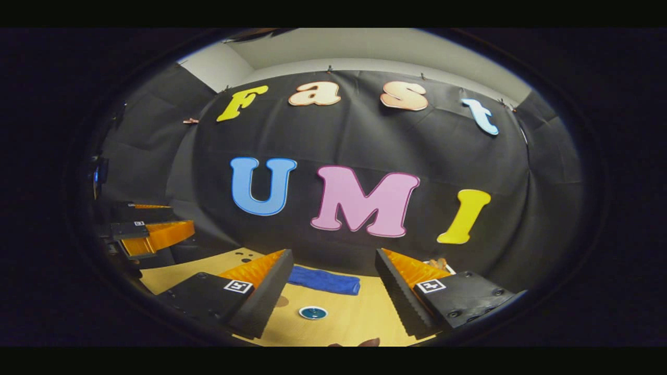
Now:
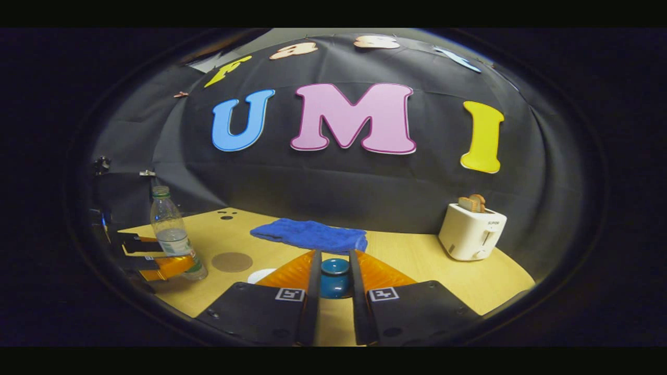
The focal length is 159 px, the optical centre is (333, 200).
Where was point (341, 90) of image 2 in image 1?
[358, 177]
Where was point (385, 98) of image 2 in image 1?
[394, 190]
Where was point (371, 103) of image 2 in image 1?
[381, 195]
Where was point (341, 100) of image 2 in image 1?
[356, 190]
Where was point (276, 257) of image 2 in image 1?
[303, 302]
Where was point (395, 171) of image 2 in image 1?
[386, 247]
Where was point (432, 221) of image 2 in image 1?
hidden
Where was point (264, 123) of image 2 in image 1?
[286, 198]
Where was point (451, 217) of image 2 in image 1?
hidden
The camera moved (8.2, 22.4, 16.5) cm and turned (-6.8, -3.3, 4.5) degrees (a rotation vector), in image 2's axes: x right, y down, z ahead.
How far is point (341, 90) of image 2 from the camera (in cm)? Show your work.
Match in image 1: (358, 177)
Lens distortion: too large to triangulate
Depth by eye ~ 36.6 cm
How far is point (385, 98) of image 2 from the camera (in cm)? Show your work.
Match in image 1: (394, 190)
Lens distortion: too large to triangulate
Depth by eye ~ 34.8 cm
